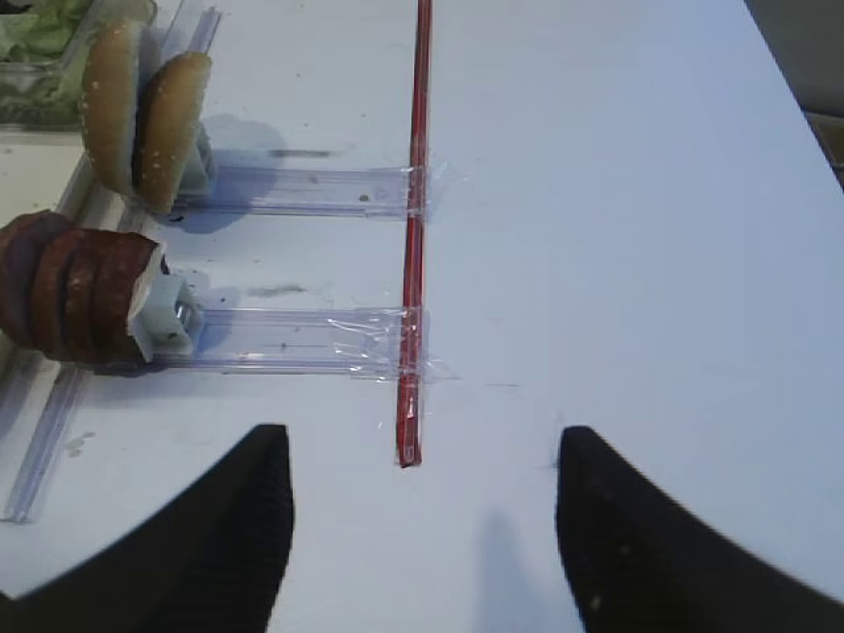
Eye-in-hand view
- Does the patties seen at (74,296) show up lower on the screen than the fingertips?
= no
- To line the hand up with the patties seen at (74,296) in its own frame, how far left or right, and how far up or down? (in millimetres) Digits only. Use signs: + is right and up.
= (-141, -22)
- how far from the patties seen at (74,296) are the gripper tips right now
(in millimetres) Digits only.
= 205
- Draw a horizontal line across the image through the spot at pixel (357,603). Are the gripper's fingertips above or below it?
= above
